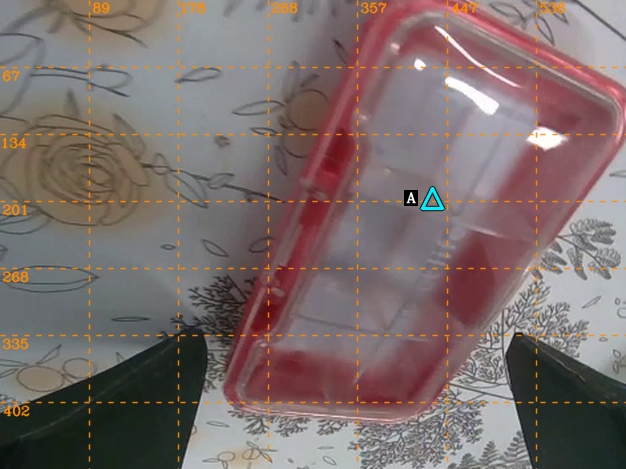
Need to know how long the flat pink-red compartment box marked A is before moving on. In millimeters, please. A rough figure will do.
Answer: 115
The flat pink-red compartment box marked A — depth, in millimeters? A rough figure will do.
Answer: 132
